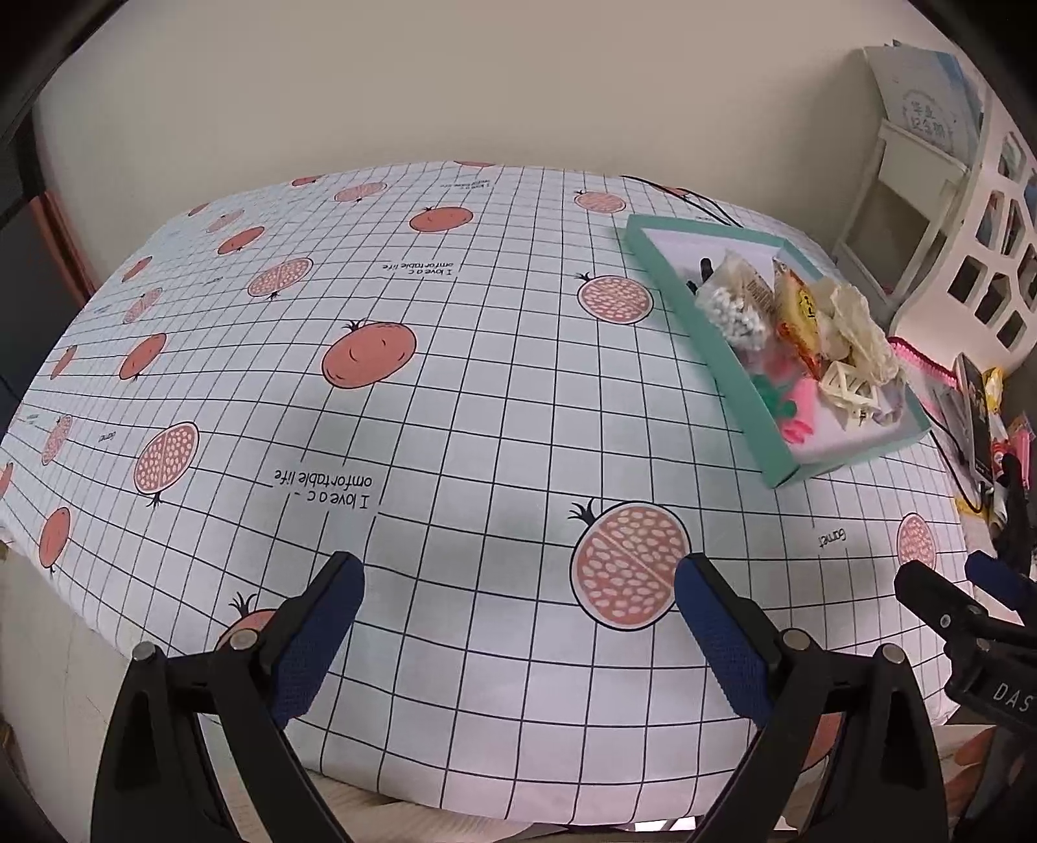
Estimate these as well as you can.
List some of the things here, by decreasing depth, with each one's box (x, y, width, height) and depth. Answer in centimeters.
1. bag of white beads: [695, 250, 80, 101]; 22.2 cm
2. pink plastic toy: [778, 376, 39, 68]; 21.7 cm
3. teal box: [625, 215, 304, 273]; 20.0 cm
4. yellow snack packet: [774, 259, 48, 120]; 20.0 cm

